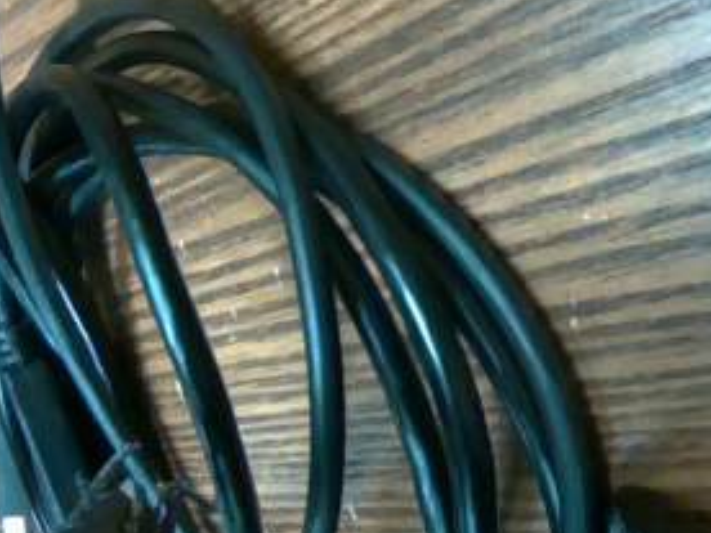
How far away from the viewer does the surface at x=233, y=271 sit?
Around 128 mm.
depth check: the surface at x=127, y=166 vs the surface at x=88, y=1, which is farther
It would be the surface at x=88, y=1.
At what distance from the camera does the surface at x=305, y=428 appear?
That's 127 mm.
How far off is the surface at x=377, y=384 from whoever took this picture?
It's 115 mm away.
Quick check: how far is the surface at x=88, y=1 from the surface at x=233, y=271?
Just about 49 mm.
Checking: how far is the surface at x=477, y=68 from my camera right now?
Estimated at 92 mm.
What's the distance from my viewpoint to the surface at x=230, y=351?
Close to 134 mm.
